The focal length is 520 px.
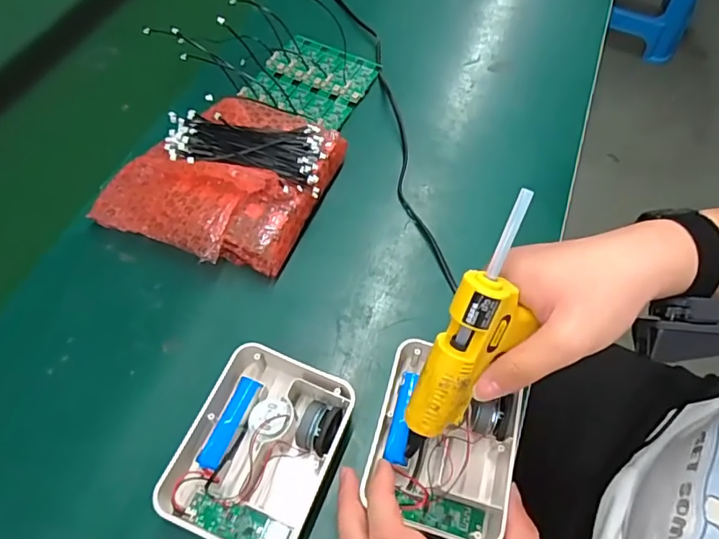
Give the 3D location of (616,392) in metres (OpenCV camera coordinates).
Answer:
(0.254, 0.121, 0.510)

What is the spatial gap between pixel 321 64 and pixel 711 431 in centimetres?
52.8

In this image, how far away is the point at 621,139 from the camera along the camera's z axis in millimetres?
1904

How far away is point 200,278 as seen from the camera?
0.464 m

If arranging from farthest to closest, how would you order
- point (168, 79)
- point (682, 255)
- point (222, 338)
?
1. point (168, 79)
2. point (222, 338)
3. point (682, 255)

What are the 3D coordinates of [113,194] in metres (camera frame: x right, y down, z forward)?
(-0.229, -0.070, 0.482)

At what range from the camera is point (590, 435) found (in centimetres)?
52.3

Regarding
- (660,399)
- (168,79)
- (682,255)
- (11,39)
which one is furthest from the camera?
(11,39)

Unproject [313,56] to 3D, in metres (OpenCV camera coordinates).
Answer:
(-0.055, -0.259, 0.620)

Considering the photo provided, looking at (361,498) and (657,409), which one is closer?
(361,498)

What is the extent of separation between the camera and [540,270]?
33.1 cm

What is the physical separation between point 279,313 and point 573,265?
0.247 metres

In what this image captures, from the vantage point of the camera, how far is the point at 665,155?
74.01 inches

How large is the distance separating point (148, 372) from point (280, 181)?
19.7 centimetres

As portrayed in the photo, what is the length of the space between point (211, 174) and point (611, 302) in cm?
33.9

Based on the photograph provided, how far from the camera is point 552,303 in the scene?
324mm

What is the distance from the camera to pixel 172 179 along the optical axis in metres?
0.474

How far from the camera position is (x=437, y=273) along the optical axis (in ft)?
1.578

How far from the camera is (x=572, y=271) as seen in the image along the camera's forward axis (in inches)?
12.85

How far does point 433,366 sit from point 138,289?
0.921 feet

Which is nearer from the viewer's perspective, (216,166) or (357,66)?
(216,166)

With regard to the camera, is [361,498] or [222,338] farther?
[222,338]

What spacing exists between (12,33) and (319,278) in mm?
1020
